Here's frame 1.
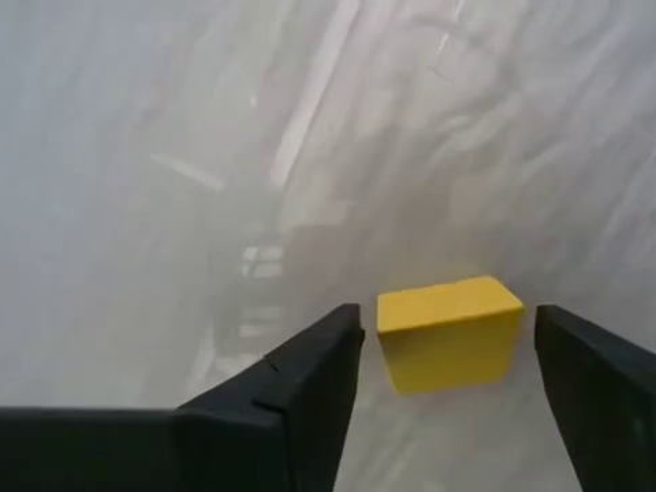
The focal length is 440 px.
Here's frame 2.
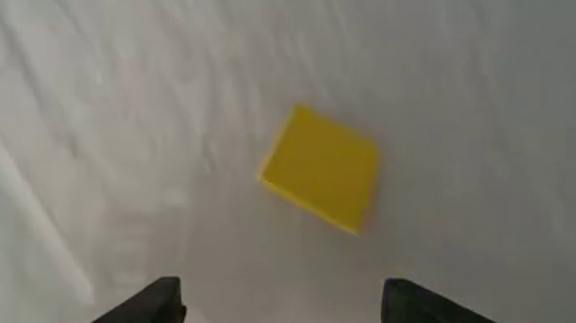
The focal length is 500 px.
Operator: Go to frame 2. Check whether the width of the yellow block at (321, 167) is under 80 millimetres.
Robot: yes
